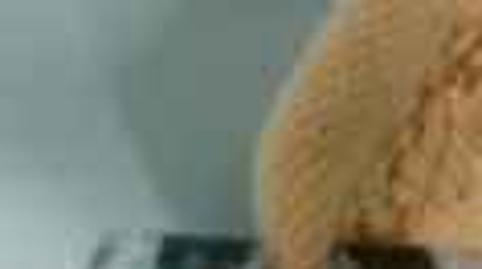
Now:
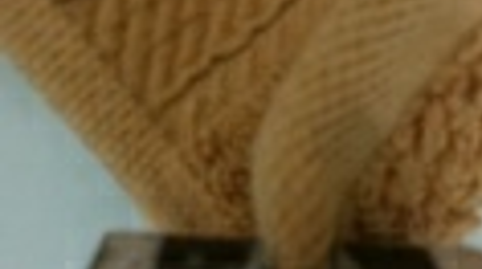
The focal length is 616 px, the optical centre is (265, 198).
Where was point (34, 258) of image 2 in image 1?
out of view
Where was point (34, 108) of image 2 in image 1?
out of view
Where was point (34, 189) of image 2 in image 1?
out of view
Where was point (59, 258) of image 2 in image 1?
out of view
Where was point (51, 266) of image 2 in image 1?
out of view
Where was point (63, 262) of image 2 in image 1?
out of view
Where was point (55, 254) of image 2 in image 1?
out of view
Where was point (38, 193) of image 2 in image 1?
out of view
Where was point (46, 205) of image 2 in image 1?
out of view
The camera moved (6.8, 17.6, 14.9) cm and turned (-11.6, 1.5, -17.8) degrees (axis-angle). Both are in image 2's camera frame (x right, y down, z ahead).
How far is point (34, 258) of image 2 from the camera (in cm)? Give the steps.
Match in image 1: out of view, so can't triangulate
Depth ≈ 15.4 cm
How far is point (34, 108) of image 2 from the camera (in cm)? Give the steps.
Match in image 1: out of view, so can't triangulate
Depth ≈ 13.5 cm
